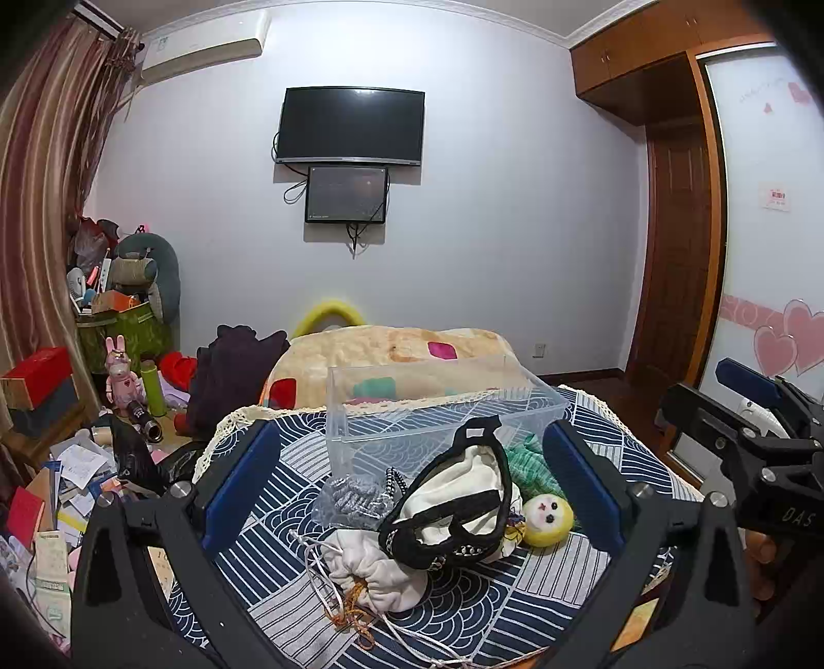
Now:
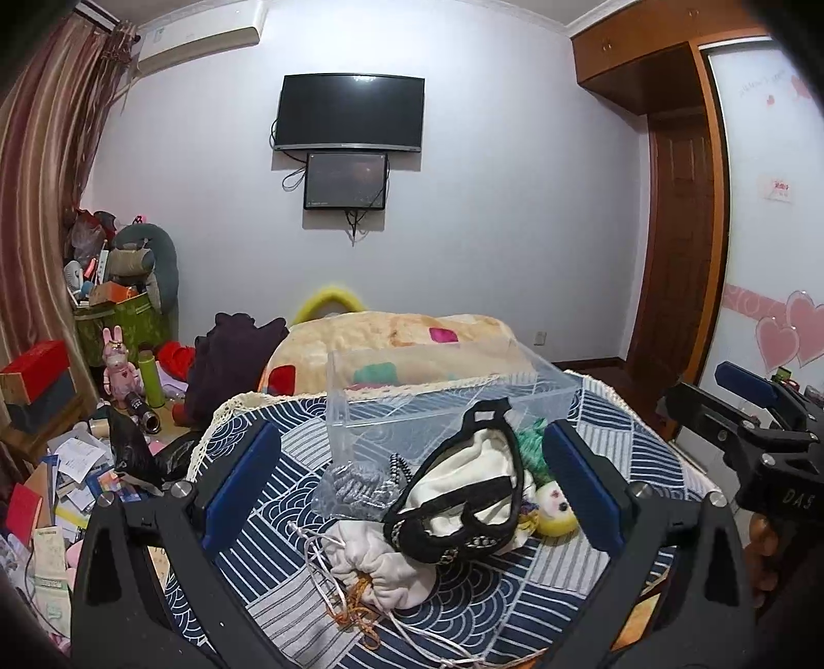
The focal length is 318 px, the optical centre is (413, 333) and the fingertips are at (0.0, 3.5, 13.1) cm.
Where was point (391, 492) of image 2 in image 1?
[386, 504]
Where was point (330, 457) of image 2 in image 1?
[330, 470]
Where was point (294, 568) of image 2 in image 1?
[294, 574]
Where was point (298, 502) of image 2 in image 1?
[299, 511]
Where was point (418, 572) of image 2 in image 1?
[411, 578]
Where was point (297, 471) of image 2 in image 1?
[298, 482]
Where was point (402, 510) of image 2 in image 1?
[396, 520]
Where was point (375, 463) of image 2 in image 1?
[373, 476]
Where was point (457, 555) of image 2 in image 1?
[446, 562]
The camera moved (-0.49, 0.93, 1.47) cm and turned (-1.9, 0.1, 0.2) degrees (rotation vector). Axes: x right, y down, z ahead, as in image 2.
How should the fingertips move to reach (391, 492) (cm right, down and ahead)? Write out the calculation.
Same point in image 1: (386, 504)
Lens distortion: too large to triangulate
Estimated depth: about 21.2 cm
Right of the camera: about -1.6 cm
Down from the camera: about 11.8 cm
Offset = (right, down, depth) - fingertips = (-1.6, 11.8, 21.2) - (0.0, 3.5, 13.1) = (-1.6, 8.3, 8.1) cm
Is that point where the fingertips would close? no
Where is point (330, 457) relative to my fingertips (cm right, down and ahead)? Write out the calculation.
Same point in image 1: (330, 470)
Lens distortion: small
Corrected for the turn = (330, 470) rotated by (1.9, -0.1, -0.2) degrees = (331, 458)
Parallax in x = 331 - 330 = 1 px, too small to triangulate
Estimated depth: about 30.5 cm
Right of the camera: about -8.6 cm
Down from the camera: about 13.0 cm
Offset = (right, down, depth) - fingertips = (-8.6, 13.0, 30.5) - (0.0, 3.5, 13.1) = (-8.6, 9.5, 17.4) cm
Is that point where the fingertips would close? no
